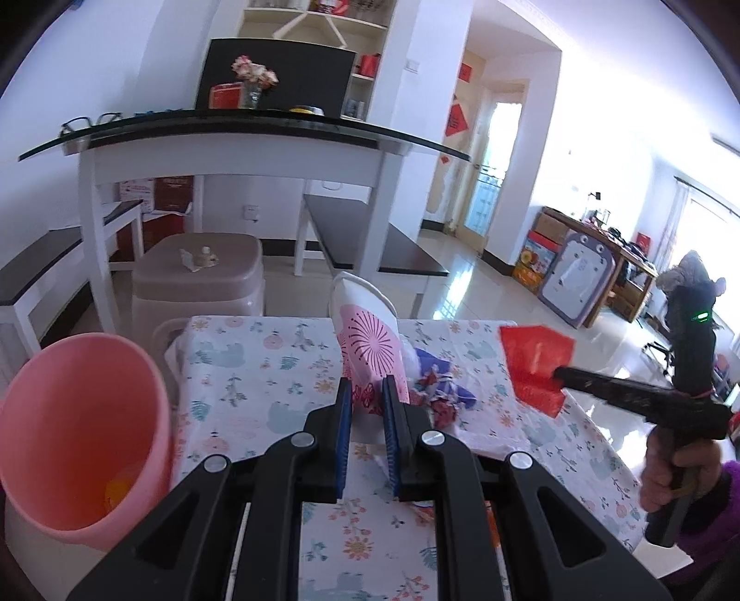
The distance from the camera to point column 443, row 366 is 0.313 m.
Between the beige plastic stool @ column 199, row 278 and the dark bench @ column 404, row 256, the one closer to the camera is the beige plastic stool.
The estimated depth of point column 366, row 306 from the camera is 0.143 m.
Looking through the camera, the floral-cloth table @ column 259, row 370 is about 0.285 m away.
